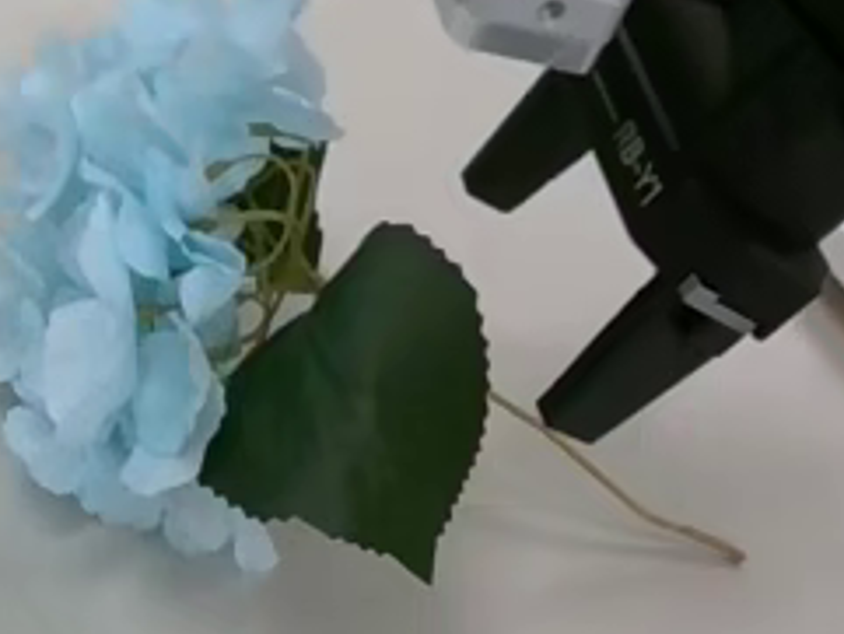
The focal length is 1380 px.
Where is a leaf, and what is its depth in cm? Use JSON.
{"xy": [376, 411], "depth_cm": 33.9}
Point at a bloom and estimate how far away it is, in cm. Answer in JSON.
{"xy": [110, 285], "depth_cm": 32.9}
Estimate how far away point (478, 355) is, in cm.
35.9
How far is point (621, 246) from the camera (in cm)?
62.6
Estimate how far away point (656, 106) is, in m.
0.362
